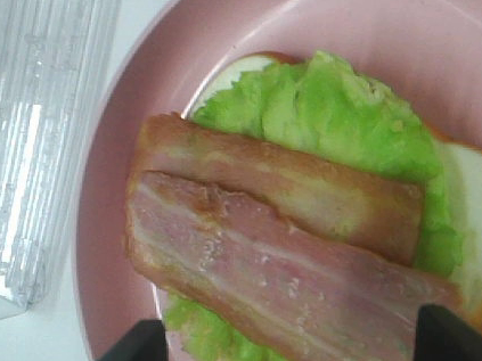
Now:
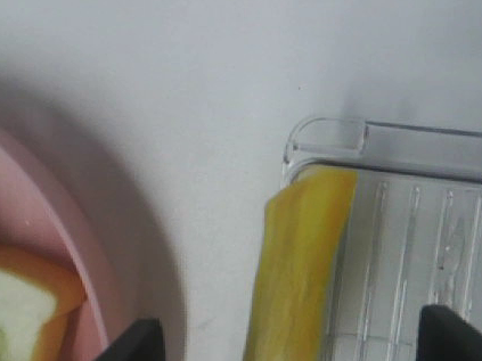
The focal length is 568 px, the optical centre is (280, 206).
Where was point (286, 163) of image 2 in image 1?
out of view
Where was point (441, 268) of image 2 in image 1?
out of view
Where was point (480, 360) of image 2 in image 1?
on the gripper
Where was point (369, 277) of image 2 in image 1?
out of view
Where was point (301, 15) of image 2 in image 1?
out of view
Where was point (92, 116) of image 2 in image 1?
out of view
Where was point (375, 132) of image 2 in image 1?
out of view
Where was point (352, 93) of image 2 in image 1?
out of view
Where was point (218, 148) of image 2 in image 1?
out of view
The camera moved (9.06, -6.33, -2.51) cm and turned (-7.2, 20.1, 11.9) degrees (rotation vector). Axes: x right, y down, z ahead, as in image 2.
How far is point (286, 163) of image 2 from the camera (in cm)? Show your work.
Match in image 1: out of view, so can't triangulate
Estimated depth ≈ 20.2 cm
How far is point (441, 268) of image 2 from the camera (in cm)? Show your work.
Match in image 1: out of view, so can't triangulate
Estimated depth ≈ 19.8 cm
